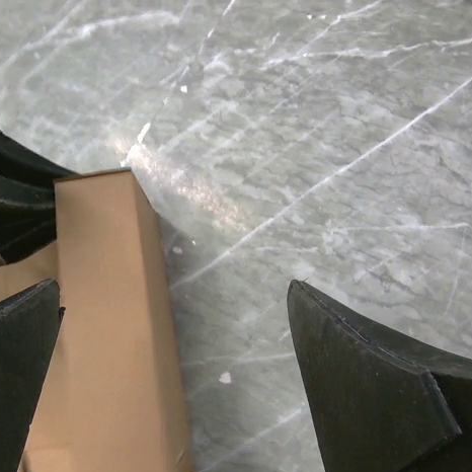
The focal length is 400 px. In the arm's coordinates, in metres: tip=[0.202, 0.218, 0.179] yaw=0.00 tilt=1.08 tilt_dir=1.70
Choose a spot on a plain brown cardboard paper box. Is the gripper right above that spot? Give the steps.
Plain brown cardboard paper box: at (110, 424)
Where the gripper would land: (233, 303)
Error right in the image ≈ -0.045 m
Error up in the image ≈ -0.062 m
Image right, in the arm's axes = (cos(yaw), sin(yaw)) = (cos(0.00), sin(0.00)) = (1.000, 0.000)
Image up, in the arm's axes = (-sin(yaw), cos(yaw)) = (0.000, 1.000)
Move = error right · image right + error up · image up = -0.045 · (1.000, 0.000) + (-0.062) · (0.000, 1.000) = (-0.045, -0.062) m
Target = tip + move = (0.202, 0.218) + (-0.045, -0.062) = (0.157, 0.156) m
Distance to move = √((-0.045)² + (-0.062)²) = 0.077 m
Lined up (within 0.02 m)? 0.077 ≥ 0.02, so no
